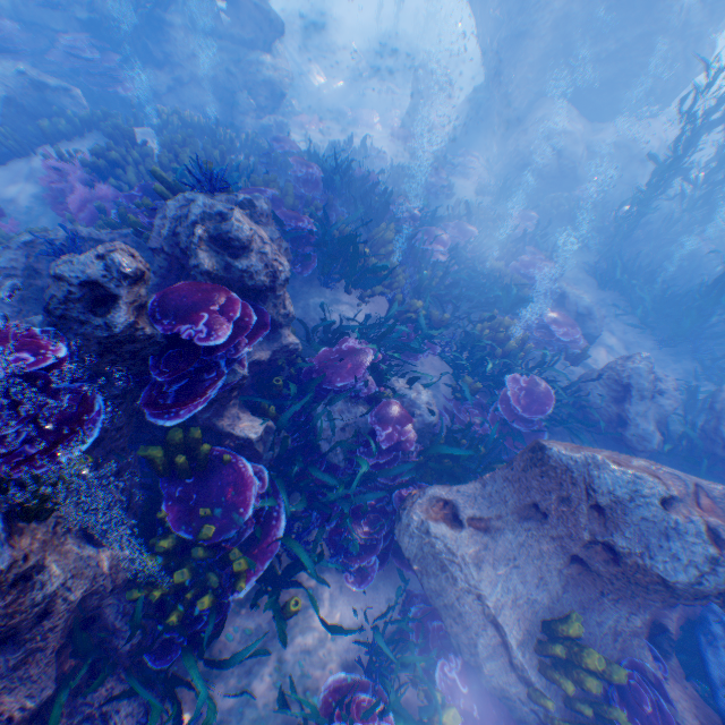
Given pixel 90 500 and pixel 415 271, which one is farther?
pixel 415 271

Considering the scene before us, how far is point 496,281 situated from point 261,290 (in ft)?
25.2

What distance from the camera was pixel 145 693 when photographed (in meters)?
3.09

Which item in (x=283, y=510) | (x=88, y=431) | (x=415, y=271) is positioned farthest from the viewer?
(x=415, y=271)

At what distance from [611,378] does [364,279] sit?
5252 mm

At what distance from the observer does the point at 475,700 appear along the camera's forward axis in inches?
165

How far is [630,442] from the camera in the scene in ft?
22.4

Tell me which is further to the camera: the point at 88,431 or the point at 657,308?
the point at 657,308

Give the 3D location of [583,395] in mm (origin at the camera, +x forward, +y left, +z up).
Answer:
(7066, -4317, -651)

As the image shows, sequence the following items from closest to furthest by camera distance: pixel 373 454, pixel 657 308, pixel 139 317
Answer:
pixel 139 317
pixel 373 454
pixel 657 308

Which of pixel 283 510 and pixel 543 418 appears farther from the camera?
pixel 543 418

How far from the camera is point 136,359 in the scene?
344 centimetres

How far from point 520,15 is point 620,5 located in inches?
131

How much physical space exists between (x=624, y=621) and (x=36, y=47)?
19.5 meters

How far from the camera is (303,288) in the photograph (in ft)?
23.6

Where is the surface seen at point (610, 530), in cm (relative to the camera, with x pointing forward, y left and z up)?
(393, -269, -183)

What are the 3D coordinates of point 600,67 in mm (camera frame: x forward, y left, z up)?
(13922, -9158, 11333)

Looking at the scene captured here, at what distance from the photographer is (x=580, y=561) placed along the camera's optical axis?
4.27 metres

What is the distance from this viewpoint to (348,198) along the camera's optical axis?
9.90 metres

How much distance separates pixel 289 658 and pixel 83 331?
4.02 metres

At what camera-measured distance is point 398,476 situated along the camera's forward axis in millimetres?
5805

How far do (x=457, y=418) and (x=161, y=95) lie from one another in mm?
14487

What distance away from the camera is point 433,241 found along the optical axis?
9453 mm
